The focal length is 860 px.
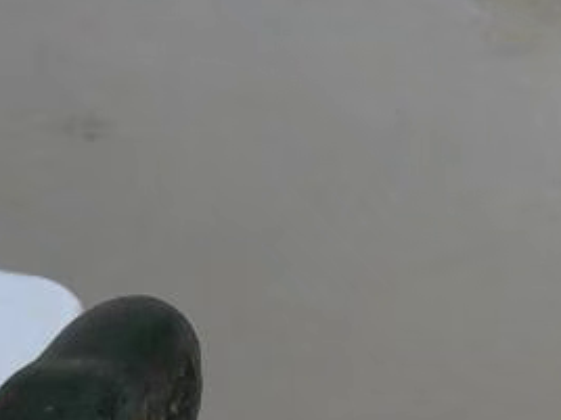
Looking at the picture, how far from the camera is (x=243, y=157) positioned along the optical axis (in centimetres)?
56.3

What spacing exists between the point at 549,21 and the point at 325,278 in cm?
22.9

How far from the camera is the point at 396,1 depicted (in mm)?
515

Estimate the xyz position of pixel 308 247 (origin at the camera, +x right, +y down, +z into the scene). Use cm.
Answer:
(2.1, 2.6, 59.3)

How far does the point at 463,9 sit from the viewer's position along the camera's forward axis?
20.30 inches

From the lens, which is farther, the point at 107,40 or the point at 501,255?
the point at 501,255

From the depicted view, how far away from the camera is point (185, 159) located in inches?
22.22

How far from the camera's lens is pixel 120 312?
99 millimetres

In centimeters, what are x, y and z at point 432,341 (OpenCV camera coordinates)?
(11.4, 9.8, 63.0)

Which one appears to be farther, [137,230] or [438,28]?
[137,230]

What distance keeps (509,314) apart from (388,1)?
0.250m

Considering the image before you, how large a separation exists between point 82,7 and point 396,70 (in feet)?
0.612

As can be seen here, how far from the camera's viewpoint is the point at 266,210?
22.80 inches

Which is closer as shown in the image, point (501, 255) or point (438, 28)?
point (438, 28)

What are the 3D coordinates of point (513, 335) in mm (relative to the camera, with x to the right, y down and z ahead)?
(177, 94, 629)

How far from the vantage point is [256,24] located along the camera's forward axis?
52.4 cm

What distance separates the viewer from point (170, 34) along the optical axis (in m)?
0.528

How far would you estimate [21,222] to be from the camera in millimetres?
586

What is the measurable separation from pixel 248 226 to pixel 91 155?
10.8cm

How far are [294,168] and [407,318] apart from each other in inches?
5.75

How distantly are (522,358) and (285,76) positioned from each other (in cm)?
28.6
